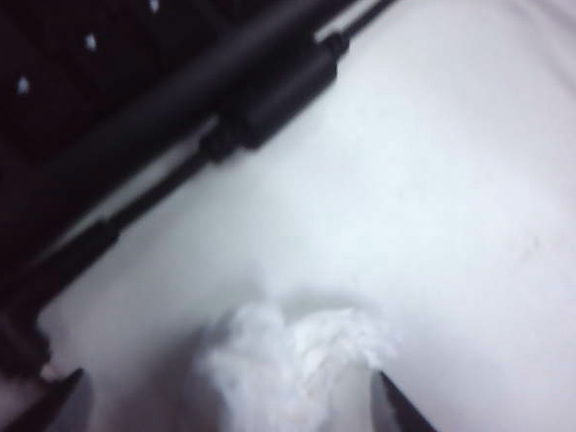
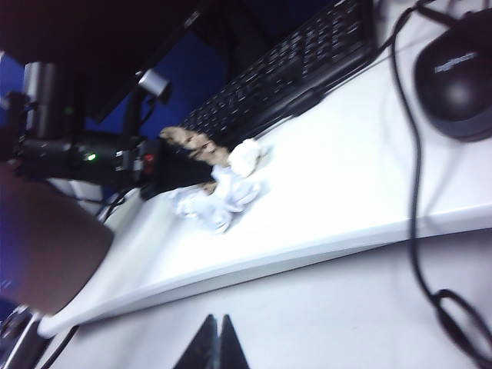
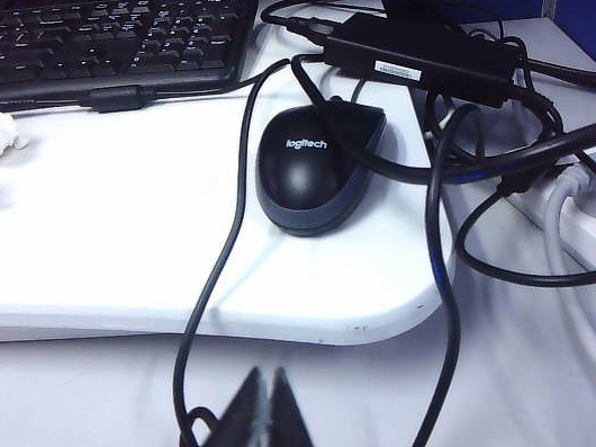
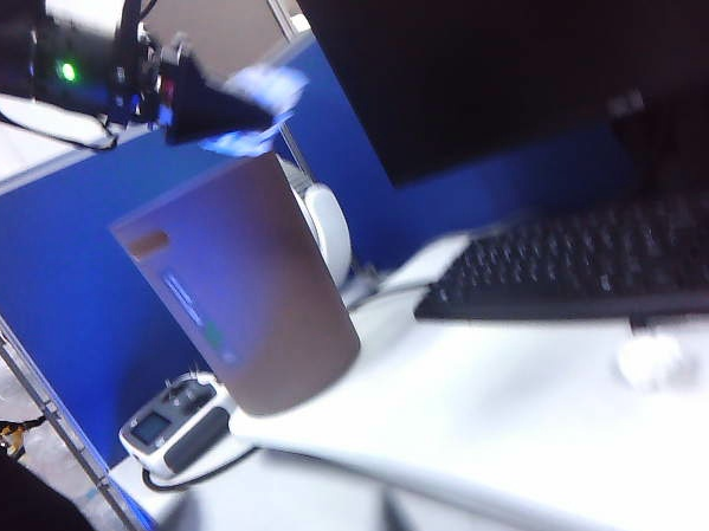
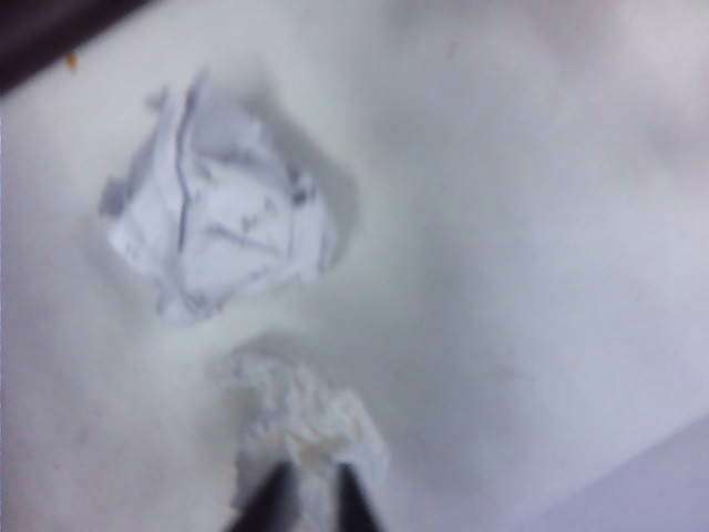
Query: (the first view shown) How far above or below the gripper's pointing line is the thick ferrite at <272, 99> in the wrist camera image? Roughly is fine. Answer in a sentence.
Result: According to the wrist camera, the thick ferrite at <272, 99> sits relative to the claw's center line at 5 centimeters up.
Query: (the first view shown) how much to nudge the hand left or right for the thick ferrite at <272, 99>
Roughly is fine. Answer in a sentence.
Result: The left/right displacement of the thick ferrite at <272, 99> relative to the tool tip is 1 centimeter to the right.
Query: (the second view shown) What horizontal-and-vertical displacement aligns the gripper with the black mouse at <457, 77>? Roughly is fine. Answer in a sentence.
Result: You point straight at the black mouse at <457, 77> after moving 11 centimeters to the right and 3 centimeters up.
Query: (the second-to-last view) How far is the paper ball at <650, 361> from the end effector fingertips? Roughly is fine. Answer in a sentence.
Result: The distance from the fingertips to the paper ball at <650, 361> is 33 centimeters.
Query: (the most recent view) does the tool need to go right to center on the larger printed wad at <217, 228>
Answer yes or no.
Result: No.
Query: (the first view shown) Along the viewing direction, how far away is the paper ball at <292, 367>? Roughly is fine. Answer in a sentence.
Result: The distance between the camera and the paper ball at <292, 367> comes out to 10 centimeters.
